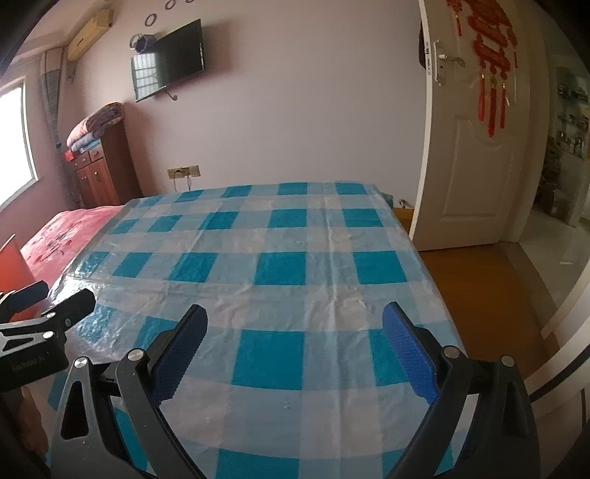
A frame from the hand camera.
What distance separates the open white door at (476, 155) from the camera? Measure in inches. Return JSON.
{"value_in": 30.6}
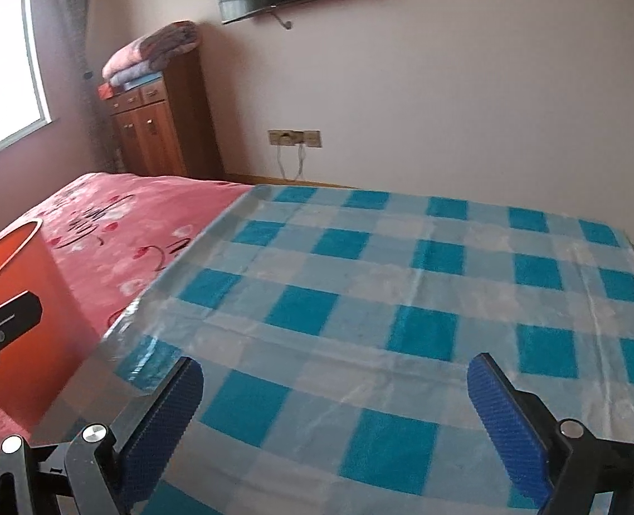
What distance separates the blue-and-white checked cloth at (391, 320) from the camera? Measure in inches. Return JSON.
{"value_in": 11.5}
